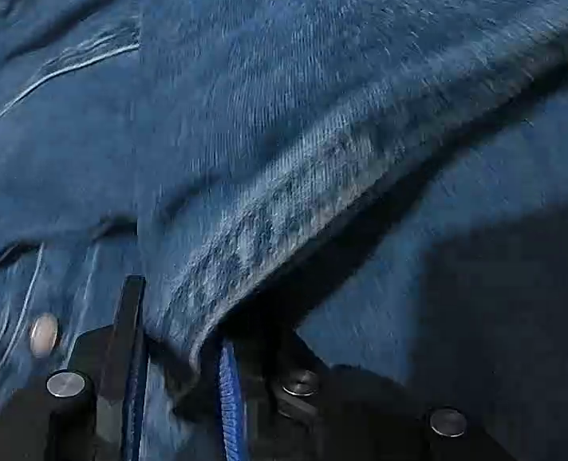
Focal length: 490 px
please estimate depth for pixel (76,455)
The camera is 0.067 m from pixel (76,455).
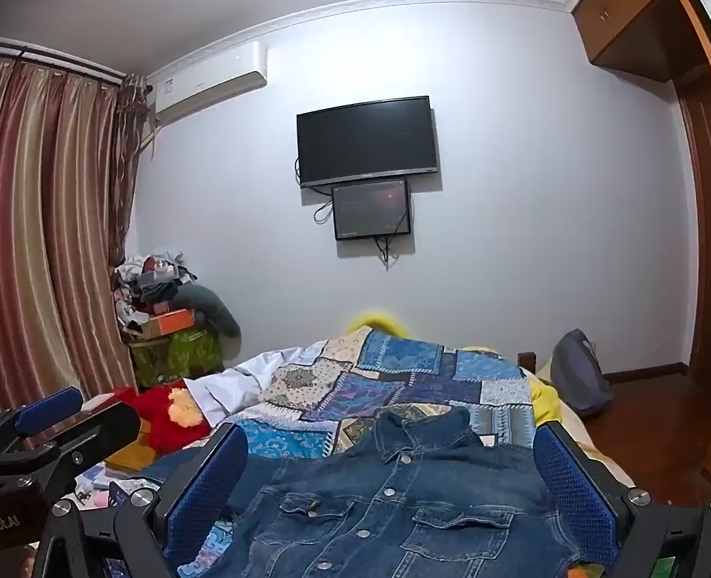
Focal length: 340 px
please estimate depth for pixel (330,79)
The camera is 1.775 m from pixel (330,79).
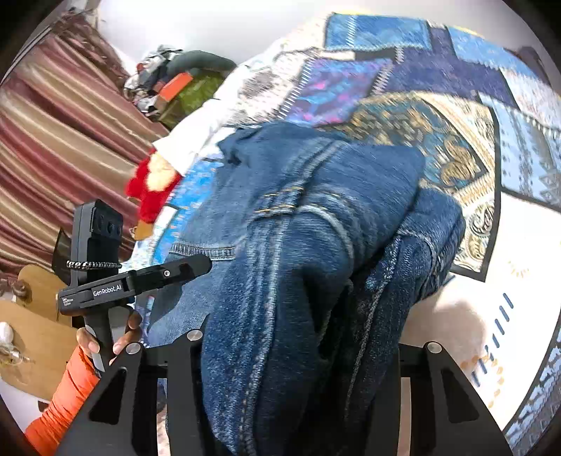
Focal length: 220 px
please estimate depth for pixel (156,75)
The camera is 1.043 m from pixel (156,75).
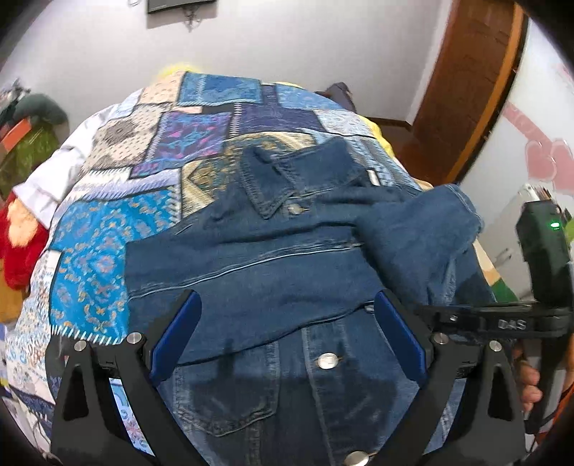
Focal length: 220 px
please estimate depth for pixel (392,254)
The camera is 0.229 m from pixel (392,254).
